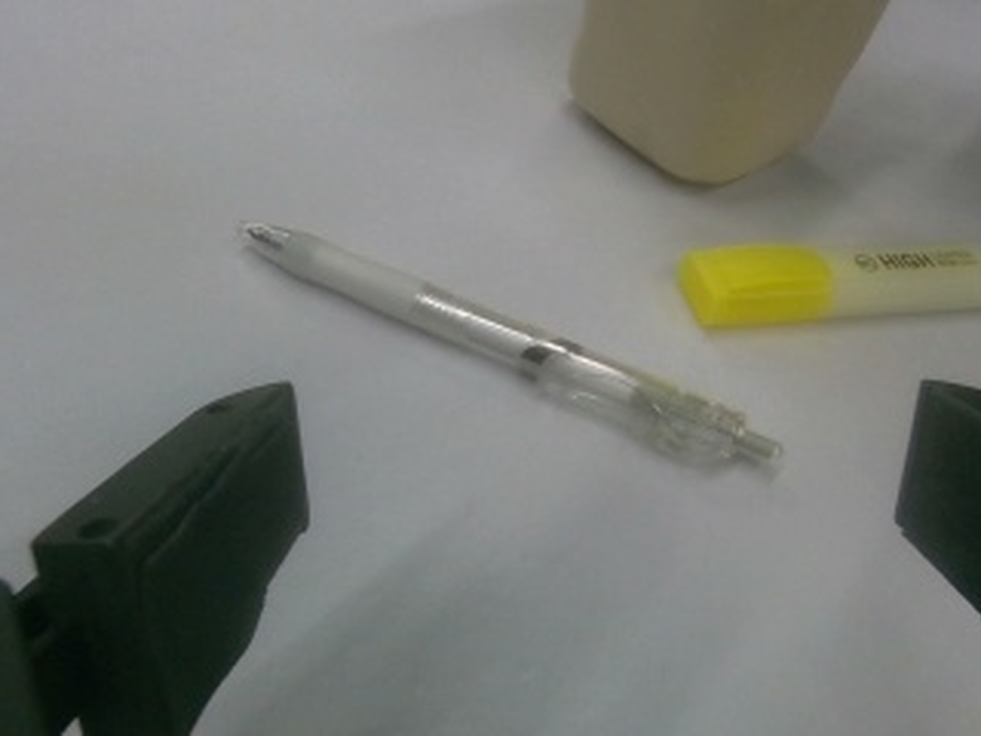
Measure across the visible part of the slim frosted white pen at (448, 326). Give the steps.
True size ≈ 14.6 cm
Endpoints: (246, 241), (772, 462)
Apparent size = √((772 − 246)² + (462 − 241)²) = 571 px
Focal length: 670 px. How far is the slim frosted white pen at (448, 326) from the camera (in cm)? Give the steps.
Depth = focal length × true size / apparent size = 670 × 14.6 / 571 = 17.1 cm
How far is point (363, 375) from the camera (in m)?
0.157
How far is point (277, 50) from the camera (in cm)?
24.9
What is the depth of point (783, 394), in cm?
17.8
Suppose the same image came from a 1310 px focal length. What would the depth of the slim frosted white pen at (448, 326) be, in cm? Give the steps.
Depth = focal length × true size / apparent size = 1310 × 14.6 / 571 = 33.5 cm
